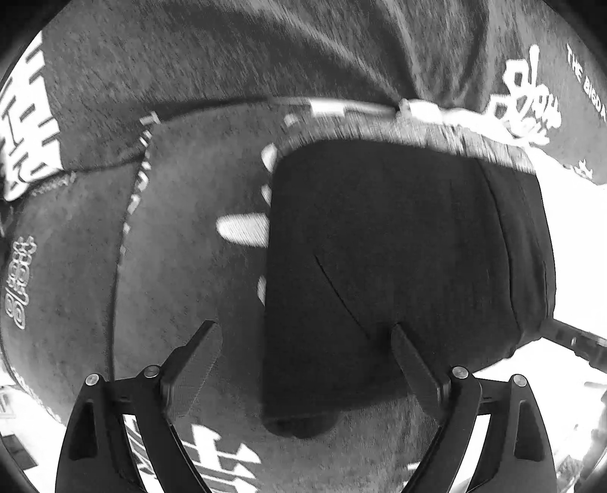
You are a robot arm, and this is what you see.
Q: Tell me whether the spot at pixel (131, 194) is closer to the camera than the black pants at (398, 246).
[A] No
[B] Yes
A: [A] No
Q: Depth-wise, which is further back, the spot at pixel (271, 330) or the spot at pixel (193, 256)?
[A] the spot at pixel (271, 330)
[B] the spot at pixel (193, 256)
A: [B] the spot at pixel (193, 256)
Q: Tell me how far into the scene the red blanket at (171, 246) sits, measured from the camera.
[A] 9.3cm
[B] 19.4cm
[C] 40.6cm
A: [B] 19.4cm
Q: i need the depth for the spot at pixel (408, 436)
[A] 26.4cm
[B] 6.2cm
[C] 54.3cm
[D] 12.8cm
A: [D] 12.8cm
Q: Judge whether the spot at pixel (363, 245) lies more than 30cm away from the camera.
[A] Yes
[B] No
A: [B] No
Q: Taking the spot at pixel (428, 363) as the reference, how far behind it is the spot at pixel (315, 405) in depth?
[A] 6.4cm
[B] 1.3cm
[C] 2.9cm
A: [C] 2.9cm
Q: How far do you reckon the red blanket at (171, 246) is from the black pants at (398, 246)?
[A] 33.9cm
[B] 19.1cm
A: [B] 19.1cm
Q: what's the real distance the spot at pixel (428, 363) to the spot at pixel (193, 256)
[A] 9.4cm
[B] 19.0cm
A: [B] 19.0cm
